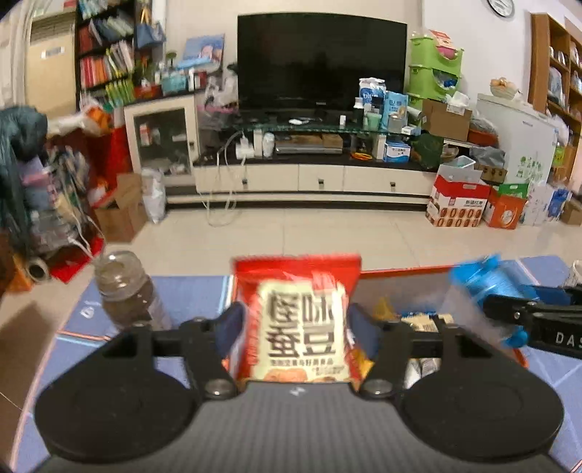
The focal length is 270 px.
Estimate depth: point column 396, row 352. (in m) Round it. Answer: That's 0.08 meters.
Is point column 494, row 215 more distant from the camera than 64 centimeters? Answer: Yes.
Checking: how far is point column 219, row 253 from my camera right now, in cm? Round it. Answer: Roughly 120 centimeters.
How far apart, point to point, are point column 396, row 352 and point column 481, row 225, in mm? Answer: They're about 1795 millimeters apart.
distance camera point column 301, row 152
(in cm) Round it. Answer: Somewhere near 143 centimeters.
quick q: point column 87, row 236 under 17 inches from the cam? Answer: No.
